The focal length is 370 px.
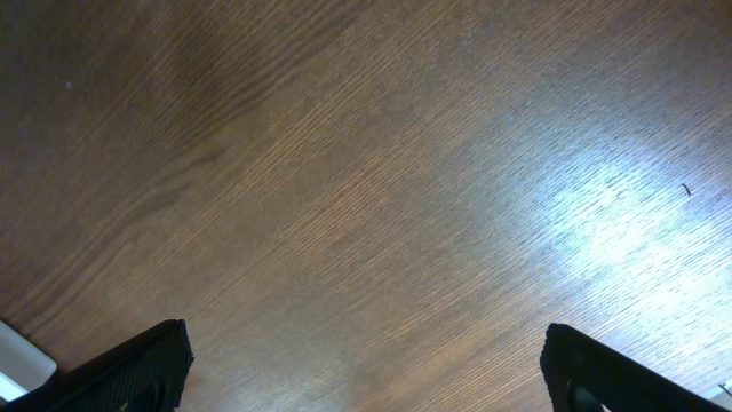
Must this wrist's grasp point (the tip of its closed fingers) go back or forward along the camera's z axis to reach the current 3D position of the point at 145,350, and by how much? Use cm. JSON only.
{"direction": "back", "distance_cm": 1.8}

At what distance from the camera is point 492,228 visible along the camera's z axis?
25.8 cm

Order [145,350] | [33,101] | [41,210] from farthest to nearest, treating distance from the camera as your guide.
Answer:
[41,210], [33,101], [145,350]

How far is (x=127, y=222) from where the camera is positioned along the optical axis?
10.73 inches

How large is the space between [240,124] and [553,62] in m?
0.200

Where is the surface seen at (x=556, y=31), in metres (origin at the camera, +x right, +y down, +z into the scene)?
(0.115, -0.103, 0.218)

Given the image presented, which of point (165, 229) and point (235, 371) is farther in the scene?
point (235, 371)

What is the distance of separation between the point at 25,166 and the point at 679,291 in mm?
478

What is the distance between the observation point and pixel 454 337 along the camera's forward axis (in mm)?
287

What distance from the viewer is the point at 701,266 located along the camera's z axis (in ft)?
0.844

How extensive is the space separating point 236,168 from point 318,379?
0.184m

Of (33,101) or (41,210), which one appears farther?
(41,210)

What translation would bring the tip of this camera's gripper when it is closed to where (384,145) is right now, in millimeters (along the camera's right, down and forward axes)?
(15, -73, 150)

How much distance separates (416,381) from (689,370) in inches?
8.21

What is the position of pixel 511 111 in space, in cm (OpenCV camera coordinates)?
(9.4, -5.9, 23.3)

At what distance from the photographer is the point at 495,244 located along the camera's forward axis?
0.261m

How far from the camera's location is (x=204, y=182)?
26.0cm

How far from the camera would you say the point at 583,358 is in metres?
0.077

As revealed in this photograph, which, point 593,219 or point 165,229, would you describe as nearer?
point 593,219

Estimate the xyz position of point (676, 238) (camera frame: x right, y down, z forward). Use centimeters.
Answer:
(21.6, 2.3, 25.2)

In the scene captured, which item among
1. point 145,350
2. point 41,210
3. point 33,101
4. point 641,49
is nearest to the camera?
point 145,350

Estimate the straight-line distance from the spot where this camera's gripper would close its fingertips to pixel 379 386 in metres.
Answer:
0.240

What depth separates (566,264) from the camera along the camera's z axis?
263mm

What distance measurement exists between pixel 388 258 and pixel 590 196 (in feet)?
0.470

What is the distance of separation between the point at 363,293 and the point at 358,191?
0.261ft

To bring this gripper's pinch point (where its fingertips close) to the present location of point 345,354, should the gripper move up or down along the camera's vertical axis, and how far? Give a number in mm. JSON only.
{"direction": "down", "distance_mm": 85}

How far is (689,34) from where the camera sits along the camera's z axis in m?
0.215
